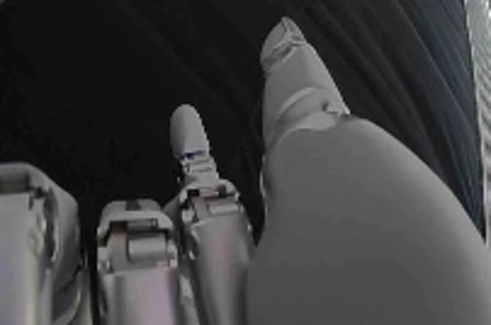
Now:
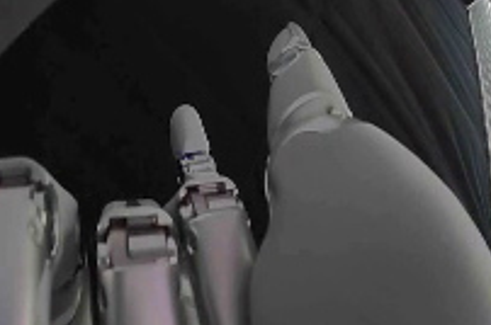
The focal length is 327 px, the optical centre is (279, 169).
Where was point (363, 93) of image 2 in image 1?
[351, 84]
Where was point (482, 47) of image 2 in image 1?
[477, 41]
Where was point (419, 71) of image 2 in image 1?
[412, 62]
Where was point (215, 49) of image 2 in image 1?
[204, 28]
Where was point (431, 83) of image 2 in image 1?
[424, 75]
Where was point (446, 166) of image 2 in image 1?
[436, 158]
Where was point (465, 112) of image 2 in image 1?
[457, 106]
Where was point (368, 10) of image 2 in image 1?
out of view
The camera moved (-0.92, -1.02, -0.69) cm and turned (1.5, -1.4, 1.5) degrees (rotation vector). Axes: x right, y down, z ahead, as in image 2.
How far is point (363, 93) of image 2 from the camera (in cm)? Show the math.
In image 1: (351, 84)
Lens distortion: too large to triangulate
Estimated depth ≈ 89.7 cm
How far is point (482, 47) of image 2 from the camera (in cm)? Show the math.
In image 1: (477, 41)
Lens distortion: too large to triangulate
Estimated depth ≈ 230.6 cm
